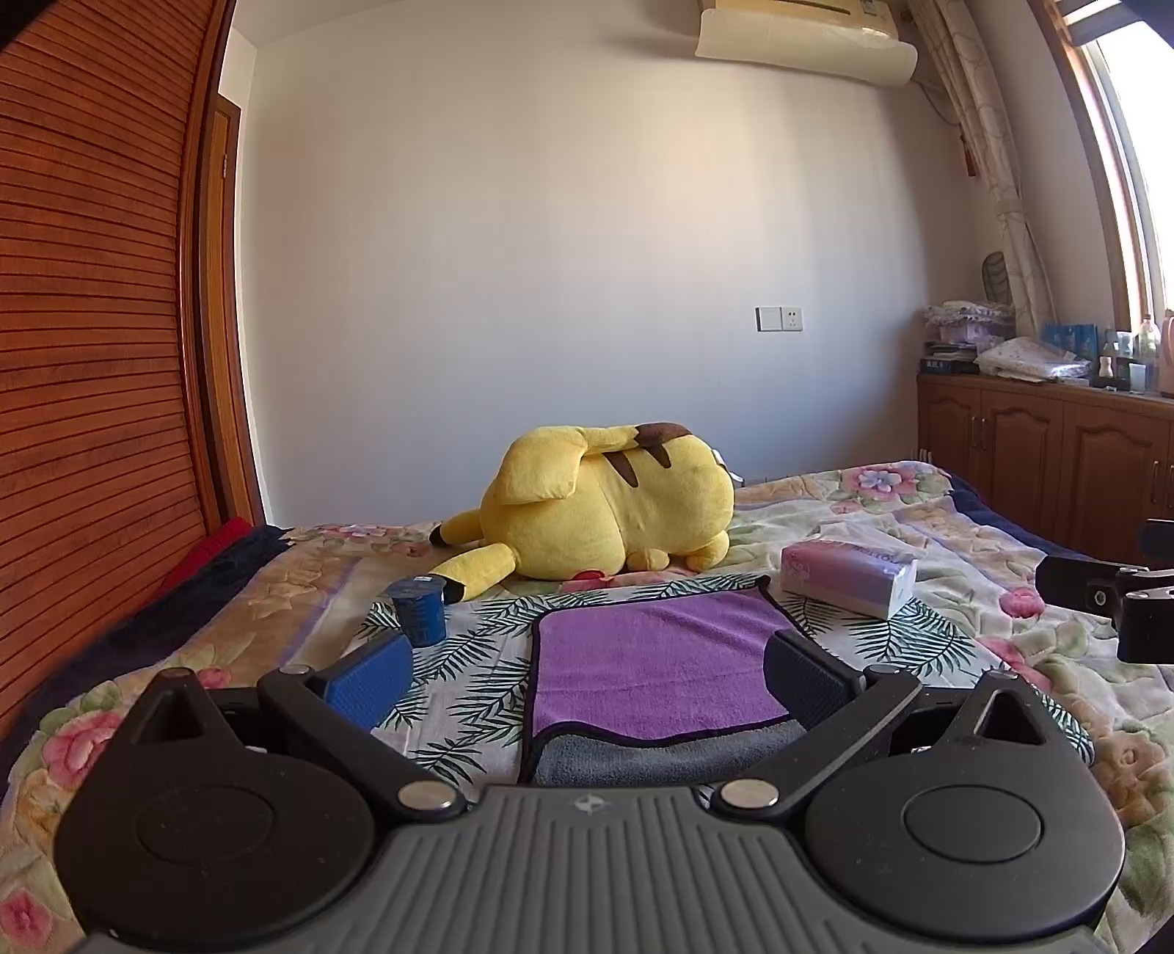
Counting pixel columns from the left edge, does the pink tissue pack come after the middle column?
yes
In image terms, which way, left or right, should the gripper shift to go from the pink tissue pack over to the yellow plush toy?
left
